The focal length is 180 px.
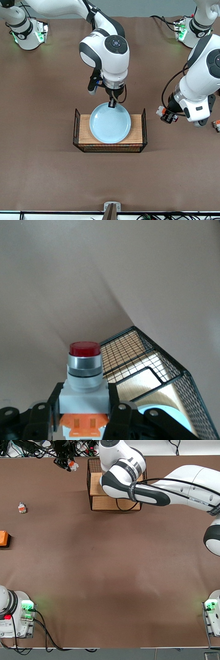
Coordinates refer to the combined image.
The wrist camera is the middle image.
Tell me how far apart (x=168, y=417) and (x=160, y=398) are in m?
0.243

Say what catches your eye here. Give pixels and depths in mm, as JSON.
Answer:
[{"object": "button", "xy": [84, 378], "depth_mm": 129}]

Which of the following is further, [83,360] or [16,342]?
[16,342]

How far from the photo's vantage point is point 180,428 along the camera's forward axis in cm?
9.7

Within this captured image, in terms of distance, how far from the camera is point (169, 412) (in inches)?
13.13

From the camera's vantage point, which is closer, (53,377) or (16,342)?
(16,342)

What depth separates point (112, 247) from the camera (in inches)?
16.01

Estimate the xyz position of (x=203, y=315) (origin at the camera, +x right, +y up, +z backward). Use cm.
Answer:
(23.8, 3.6, -47.2)

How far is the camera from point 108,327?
17.70 inches

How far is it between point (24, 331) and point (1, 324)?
59mm

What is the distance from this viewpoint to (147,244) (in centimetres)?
41.4

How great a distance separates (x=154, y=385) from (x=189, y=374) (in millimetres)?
59

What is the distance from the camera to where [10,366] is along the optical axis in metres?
0.443

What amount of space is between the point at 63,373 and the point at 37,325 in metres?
0.141

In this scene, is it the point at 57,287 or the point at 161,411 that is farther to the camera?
the point at 57,287

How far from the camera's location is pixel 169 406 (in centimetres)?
33.1

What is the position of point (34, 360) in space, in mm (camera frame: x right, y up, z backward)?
(-197, -78, -446)

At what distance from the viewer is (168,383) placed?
22.0 cm
